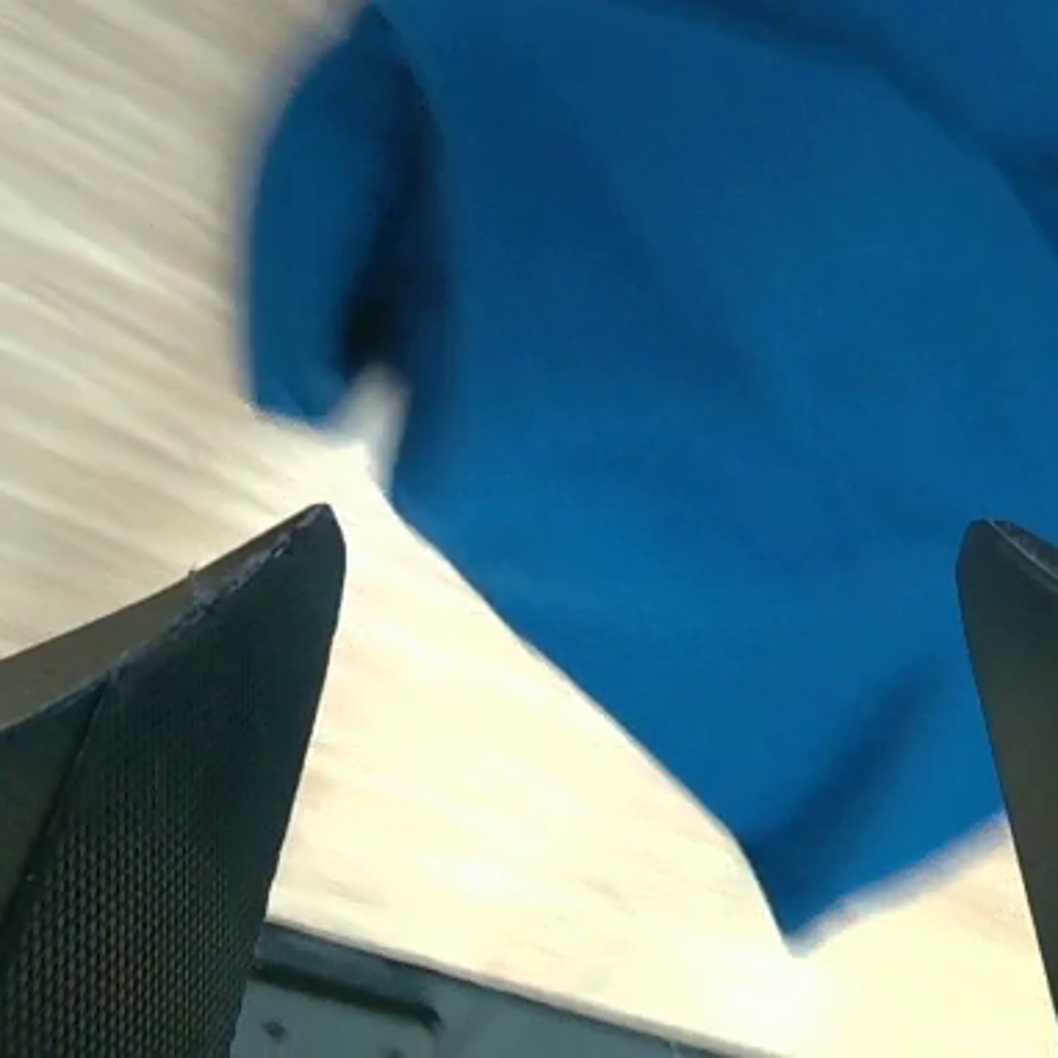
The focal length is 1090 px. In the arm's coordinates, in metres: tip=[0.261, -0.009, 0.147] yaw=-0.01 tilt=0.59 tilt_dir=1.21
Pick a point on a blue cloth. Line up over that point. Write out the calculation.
Blue cloth: pixel (812, 234)
Where the gripper would land: (555, 322)
Offset right in the image ≈ 0.064 m
Offset up in the image ≈ 0.018 m
Image right, in the arm's axes = (cos(yaw), sin(yaw)) = (cos(-0.01), sin(-0.01)) = (1.000, -0.010)
Image up, in the arm's axes = (-sin(yaw), cos(yaw)) = (0.010, 1.000)
Move = offset right * image right + offset up * image up = 0.064 * (1.000, -0.010) + 0.018 * (0.010, 1.000) = (0.064, 0.017) m
Goal = tip + move = (0.261, -0.009) + (0.064, 0.017) = (0.325, 0.008) m
Length of the move = sqrt(0.064^2 + 0.017^2) = 0.066 m
Lined up to begin with (within 0.02 m)? 0.066 >= 0.02, so no
